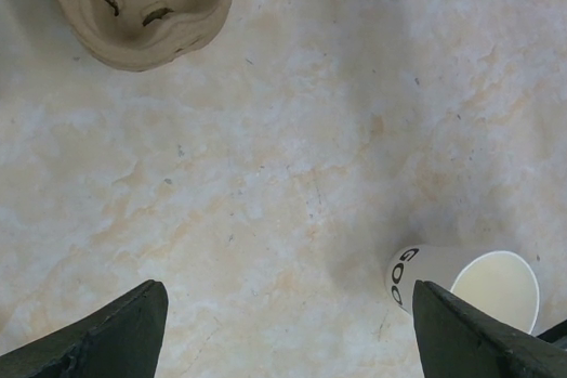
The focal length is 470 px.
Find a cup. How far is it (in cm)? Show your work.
Location: (488, 277)
Endpoints: (386, 271), (539, 295)
Size in pixels = sqrt((539 - 386)^2 + (295 - 271)^2) = 155 px
Real size: about 12.6 cm
Depth = focal length * real size / size in pixels = 470 * 12.6 / 155 = 38.2 cm
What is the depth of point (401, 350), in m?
0.460
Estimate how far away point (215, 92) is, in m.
0.372
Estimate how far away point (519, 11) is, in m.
0.453
